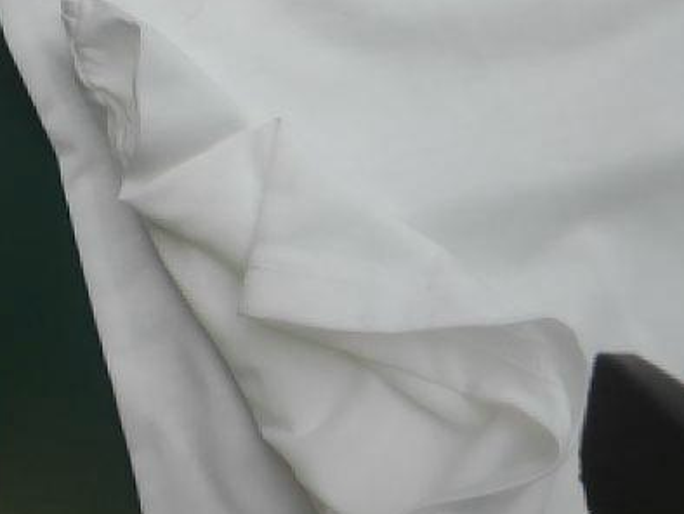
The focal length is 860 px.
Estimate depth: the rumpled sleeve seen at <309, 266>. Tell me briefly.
About 25.2 cm from the camera.

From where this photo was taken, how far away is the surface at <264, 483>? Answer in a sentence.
I'd say 25.7 cm.

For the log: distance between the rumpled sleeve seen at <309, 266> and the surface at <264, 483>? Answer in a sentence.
That's roughly 6.5 cm.

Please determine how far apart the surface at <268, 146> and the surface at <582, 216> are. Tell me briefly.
Around 9.8 cm, point to point.

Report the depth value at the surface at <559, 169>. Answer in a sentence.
I'd say 26.8 cm.

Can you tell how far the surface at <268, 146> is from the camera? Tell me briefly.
Estimated at 26.4 cm.

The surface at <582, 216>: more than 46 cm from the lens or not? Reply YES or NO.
NO

